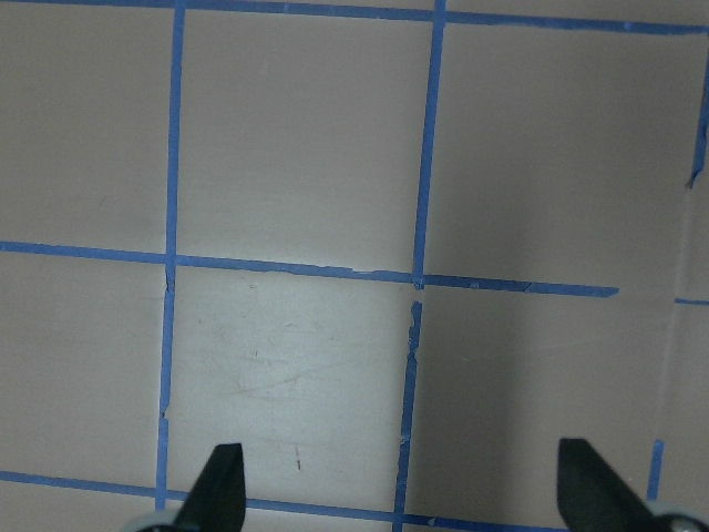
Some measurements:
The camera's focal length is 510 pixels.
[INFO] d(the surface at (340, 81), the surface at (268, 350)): 27 centimeters
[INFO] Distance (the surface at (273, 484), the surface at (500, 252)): 32 centimeters
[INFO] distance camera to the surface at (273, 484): 52 centimeters
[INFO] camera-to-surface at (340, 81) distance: 48 centimeters
